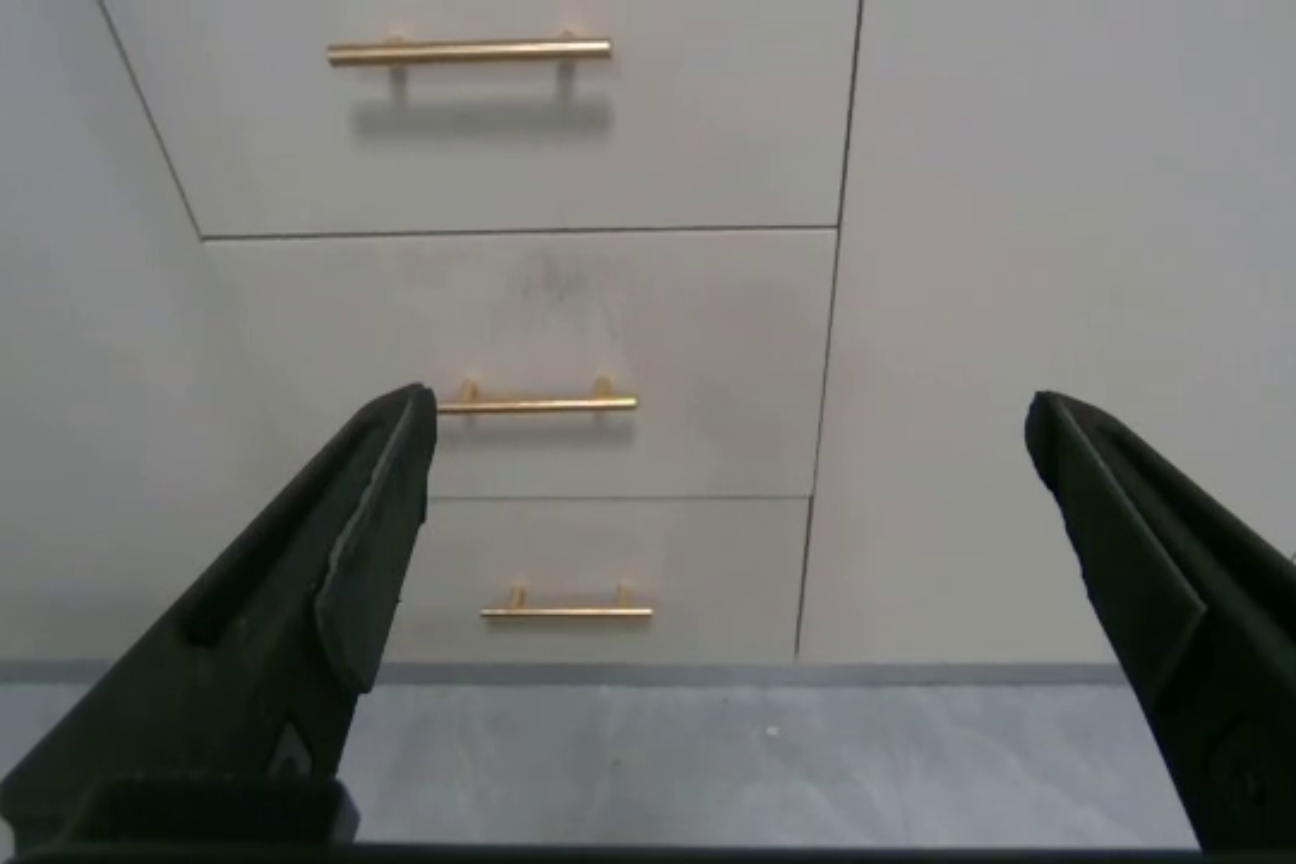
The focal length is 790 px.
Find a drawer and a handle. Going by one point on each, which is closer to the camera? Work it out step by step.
Drawer: pixel (680, 133), depth ≈ 47.1 cm
Handle: pixel (505, 613), depth ≈ 73.8 cm
Compare the depths: 47.1 < 73.8
Closer: drawer
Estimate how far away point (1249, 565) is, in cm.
8.4
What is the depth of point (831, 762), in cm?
75.6
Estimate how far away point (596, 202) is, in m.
0.500
